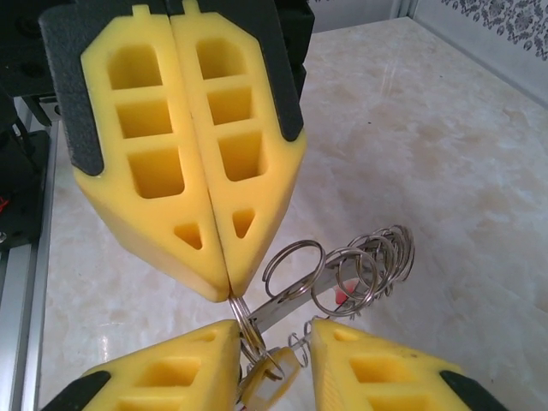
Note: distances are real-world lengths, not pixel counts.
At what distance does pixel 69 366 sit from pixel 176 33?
1.031 ft

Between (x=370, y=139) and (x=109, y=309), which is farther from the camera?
(x=370, y=139)

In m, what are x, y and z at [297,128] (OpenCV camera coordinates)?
(0.005, -0.019, 0.079)

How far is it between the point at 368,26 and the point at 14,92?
0.740 meters

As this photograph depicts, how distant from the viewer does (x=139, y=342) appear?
0.299m

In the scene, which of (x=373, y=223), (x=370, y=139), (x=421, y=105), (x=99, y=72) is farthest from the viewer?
(x=421, y=105)

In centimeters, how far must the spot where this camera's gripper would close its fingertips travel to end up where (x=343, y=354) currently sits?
2.8

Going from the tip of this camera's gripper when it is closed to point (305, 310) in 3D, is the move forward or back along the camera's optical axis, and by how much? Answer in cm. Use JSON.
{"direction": "forward", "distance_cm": 22.2}

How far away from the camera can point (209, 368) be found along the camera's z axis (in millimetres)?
65

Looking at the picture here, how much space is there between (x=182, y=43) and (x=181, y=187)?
0.033m

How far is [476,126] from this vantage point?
48.5 cm

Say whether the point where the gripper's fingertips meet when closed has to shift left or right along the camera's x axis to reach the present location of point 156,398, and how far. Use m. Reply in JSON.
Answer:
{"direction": "left", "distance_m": 0.021}

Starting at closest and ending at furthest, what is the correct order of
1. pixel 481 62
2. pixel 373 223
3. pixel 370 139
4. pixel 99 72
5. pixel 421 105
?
pixel 99 72
pixel 373 223
pixel 370 139
pixel 421 105
pixel 481 62

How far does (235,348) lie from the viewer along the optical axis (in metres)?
0.088

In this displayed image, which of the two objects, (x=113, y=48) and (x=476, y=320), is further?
(x=476, y=320)

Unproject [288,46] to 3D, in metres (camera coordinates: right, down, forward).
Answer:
(0.005, -0.060, 0.124)

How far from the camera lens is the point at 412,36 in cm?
66.8

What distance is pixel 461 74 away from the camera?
1.884 ft

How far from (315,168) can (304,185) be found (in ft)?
0.113

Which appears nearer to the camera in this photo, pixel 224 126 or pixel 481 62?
pixel 224 126

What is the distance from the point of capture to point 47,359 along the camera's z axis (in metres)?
0.291

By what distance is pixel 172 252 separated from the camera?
0.227ft

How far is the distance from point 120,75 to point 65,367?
1.000 feet

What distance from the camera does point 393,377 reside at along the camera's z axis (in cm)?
7.0

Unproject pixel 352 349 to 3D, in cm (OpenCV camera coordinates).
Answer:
(1.7, 3.0, 7.2)

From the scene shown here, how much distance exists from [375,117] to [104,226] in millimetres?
396

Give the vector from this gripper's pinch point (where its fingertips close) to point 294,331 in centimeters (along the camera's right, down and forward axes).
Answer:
(1.7, 7.5, 20.9)
